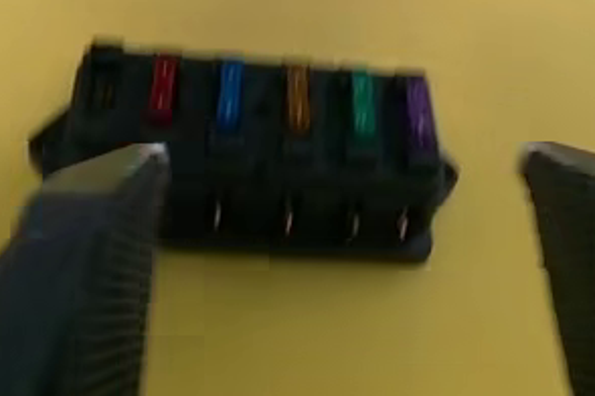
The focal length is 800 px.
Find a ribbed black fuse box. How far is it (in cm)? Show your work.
Location: (264, 148)
Endpoints: (234, 249), (252, 61)
Span in pixels = √((252 − 234)² + (249 − 61)²) = 189 px
Actual span ≈ 4.7 cm
Distance from the camera = focal length × actual span / span in pixels = 800 × 4.7 / 189 = 19.9 cm
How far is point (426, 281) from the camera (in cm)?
20.2
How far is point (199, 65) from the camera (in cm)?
20.1
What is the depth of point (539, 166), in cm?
9.4
